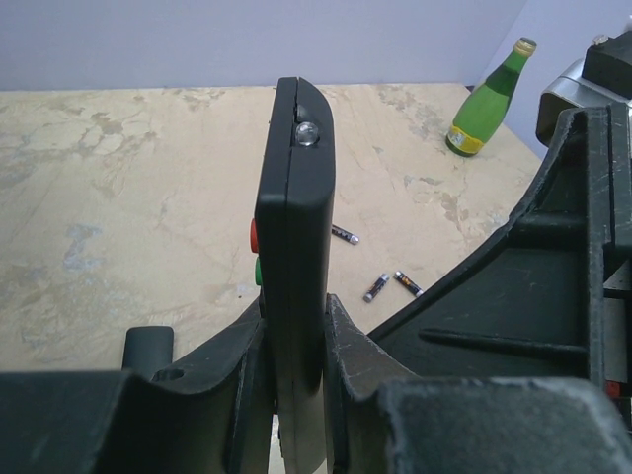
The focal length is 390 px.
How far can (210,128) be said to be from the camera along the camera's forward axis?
52.9 centimetres

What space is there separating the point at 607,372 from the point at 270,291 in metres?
0.11

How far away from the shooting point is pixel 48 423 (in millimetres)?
30

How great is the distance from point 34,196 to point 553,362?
1.540 ft

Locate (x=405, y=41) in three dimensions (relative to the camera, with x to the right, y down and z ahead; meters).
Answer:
(0.150, -0.358, 0.690)

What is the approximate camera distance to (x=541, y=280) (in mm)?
120

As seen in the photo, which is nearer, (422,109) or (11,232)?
(11,232)

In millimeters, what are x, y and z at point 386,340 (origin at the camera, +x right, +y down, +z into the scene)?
(23, 35, 136)

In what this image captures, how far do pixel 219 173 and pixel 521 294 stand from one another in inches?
16.56

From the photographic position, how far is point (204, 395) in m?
0.06

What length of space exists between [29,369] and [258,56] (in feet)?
1.64

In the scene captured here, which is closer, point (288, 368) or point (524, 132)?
point (288, 368)

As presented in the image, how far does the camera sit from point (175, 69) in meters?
0.55

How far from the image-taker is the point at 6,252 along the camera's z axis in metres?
0.35

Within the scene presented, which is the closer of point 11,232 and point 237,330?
point 237,330

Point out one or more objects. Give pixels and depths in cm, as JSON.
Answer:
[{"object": "table", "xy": [119, 197], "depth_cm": 42.0}]

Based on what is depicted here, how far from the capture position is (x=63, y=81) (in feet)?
1.64

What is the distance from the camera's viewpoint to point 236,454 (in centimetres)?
7.4
